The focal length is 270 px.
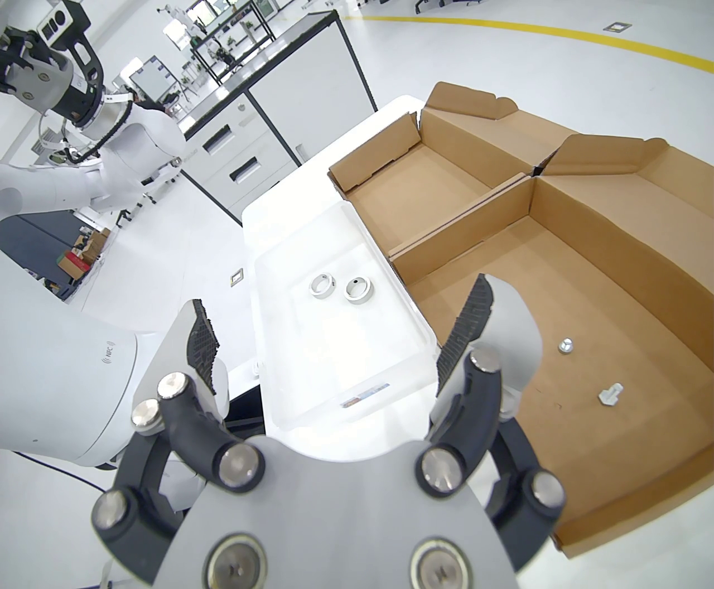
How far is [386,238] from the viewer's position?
1.575 feet

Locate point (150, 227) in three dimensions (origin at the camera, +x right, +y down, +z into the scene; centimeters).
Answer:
(-264.5, -78.0, 364.5)

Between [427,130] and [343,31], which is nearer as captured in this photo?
[427,130]

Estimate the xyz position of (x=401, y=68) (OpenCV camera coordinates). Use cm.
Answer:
(54.4, -201.2, 240.8)

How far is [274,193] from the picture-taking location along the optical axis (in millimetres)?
807

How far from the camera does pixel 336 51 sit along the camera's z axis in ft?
2.808

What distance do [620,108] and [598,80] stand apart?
0.963 ft

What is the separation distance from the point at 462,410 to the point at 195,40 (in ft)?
13.907

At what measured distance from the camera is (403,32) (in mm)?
2888

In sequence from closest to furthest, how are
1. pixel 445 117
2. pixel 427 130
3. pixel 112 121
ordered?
pixel 112 121 → pixel 445 117 → pixel 427 130

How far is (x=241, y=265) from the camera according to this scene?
2008 mm

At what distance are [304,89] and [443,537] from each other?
1.134 m

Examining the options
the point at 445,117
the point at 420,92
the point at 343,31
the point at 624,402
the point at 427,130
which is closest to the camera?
the point at 624,402

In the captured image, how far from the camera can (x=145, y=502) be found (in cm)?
6.0

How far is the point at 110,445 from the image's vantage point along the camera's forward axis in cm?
37.4

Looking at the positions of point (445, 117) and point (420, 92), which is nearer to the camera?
point (445, 117)

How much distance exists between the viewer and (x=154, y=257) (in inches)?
117.09

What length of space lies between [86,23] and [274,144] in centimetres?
71.9

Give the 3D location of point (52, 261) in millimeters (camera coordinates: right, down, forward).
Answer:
(-3659, -282, 3217)

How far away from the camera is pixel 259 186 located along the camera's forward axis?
1098mm

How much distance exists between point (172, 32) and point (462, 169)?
18.833 feet

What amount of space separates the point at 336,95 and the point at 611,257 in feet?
3.272

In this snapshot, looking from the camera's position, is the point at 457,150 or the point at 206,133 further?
the point at 206,133
